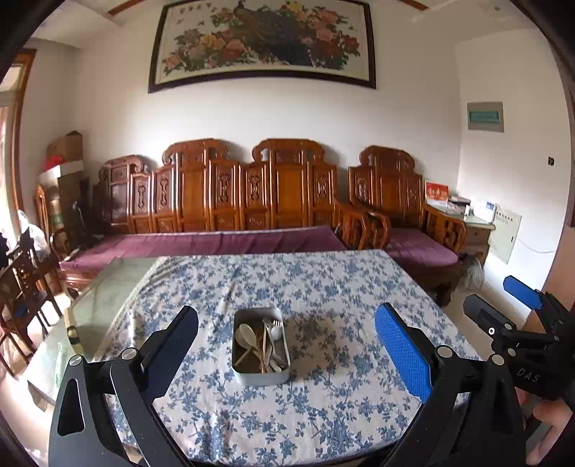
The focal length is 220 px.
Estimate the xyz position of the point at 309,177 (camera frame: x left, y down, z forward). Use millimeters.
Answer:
(-160, -482, 1527)

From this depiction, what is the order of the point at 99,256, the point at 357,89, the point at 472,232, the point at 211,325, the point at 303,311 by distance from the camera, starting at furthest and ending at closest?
the point at 357,89 → the point at 472,232 → the point at 99,256 → the point at 303,311 → the point at 211,325

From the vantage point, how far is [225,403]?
1.152 ft

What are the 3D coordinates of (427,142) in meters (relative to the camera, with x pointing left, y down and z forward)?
(-1.252, -0.915, 1.527)

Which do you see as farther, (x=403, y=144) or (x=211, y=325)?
(x=403, y=144)

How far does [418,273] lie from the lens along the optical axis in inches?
44.21

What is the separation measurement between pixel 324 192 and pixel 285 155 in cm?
38.6

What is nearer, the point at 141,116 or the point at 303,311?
the point at 303,311

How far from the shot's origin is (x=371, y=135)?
1505 millimetres

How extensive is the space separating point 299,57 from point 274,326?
1.735 metres

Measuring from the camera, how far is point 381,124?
1.468 meters

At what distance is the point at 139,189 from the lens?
1.433 m

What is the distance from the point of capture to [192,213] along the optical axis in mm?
1507

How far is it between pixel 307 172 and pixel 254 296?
3.608ft

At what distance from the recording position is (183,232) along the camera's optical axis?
58.57 inches

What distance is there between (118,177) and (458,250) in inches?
105.55

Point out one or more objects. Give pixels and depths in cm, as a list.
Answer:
- table [323,423]: 31.5 cm
- light-coloured fork [276,332]: 52.8 cm
- grey metal tin [261,345]: 49.3 cm

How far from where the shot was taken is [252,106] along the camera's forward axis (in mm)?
1366
